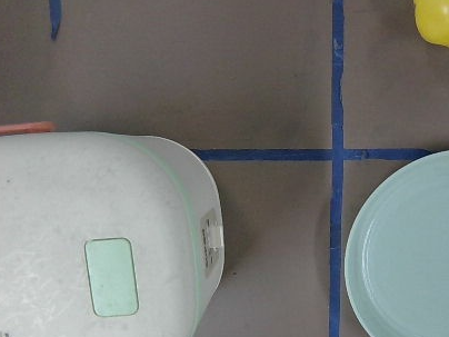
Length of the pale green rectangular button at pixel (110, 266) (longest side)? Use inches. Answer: About 1.8 inches
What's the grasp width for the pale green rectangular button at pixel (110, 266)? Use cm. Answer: About 2.6 centimeters
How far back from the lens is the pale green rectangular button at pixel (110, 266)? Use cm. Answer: About 29.1 centimeters
